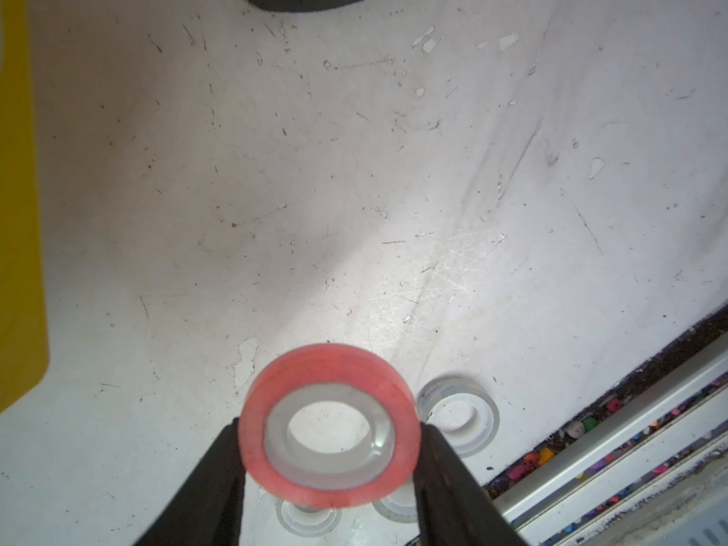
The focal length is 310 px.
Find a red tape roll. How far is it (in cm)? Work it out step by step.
Position in the image: (328, 362)
Edges: (238, 426), (419, 426)
Span in the image = 419 - 238 = 181 px
Real span ~ 5.0 cm
Depth = focal length * real span / span in the image = 310 * 5.0 / 181 = 8.6 cm
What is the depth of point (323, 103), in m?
0.148
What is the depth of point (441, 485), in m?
0.077
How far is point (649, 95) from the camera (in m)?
0.147
